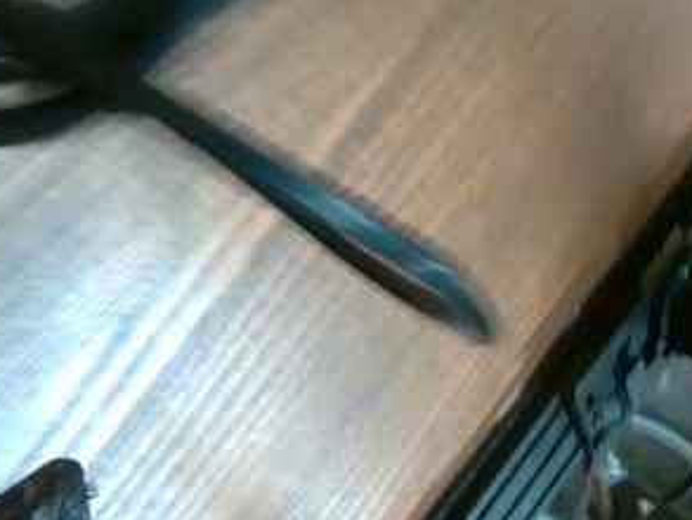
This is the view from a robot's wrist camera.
distance from camera to pixel x=523, y=431 (centimetres): 39
pixel x=468, y=117 camera depth (centimetres): 33
distance camera to pixel x=423, y=433 (centimetres): 37
lens-to-pixel x=171, y=277 distance (centimetres): 25
